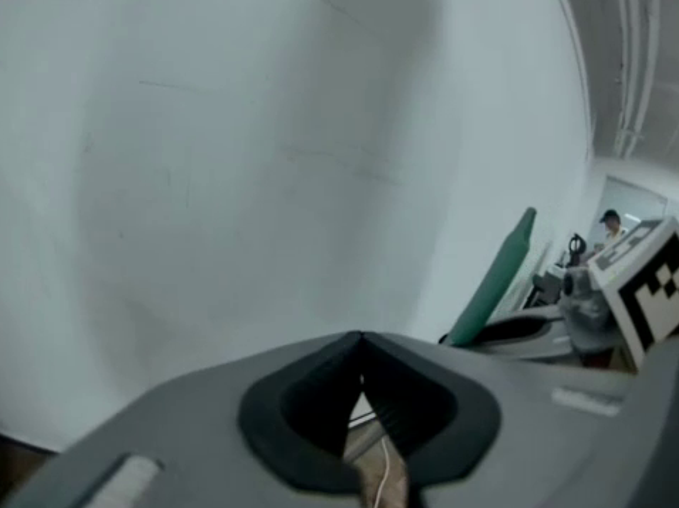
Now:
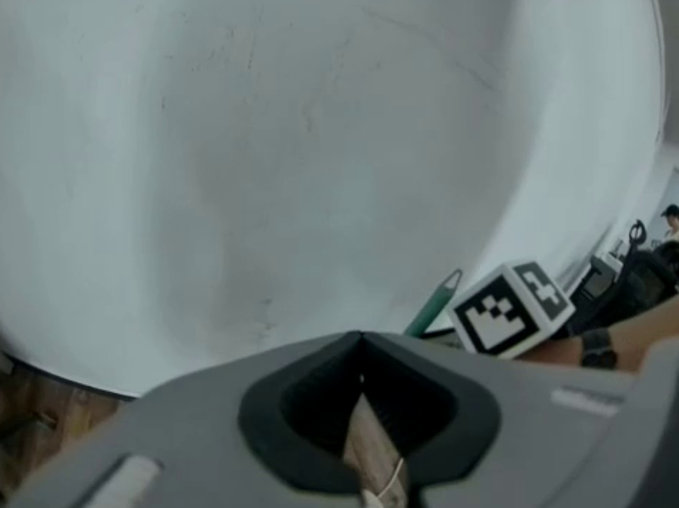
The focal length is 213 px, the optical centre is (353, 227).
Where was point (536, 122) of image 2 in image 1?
[444, 195]
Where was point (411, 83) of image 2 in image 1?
[319, 197]
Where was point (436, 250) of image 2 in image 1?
[365, 312]
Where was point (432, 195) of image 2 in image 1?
[351, 273]
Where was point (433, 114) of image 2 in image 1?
[342, 216]
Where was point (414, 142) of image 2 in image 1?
[327, 240]
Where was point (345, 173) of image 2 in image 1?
[274, 272]
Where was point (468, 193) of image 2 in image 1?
[384, 265]
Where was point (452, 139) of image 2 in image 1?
[361, 231]
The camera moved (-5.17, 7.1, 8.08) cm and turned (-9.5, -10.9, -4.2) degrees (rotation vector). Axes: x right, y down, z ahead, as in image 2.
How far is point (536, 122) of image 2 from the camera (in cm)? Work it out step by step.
Match in image 1: (444, 195)
Lens distortion: too large to triangulate
Depth by eye ≈ 29.2 cm
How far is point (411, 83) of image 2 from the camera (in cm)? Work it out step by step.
Match in image 1: (319, 197)
Lens distortion: too large to triangulate
Depth by eye ≈ 21.1 cm
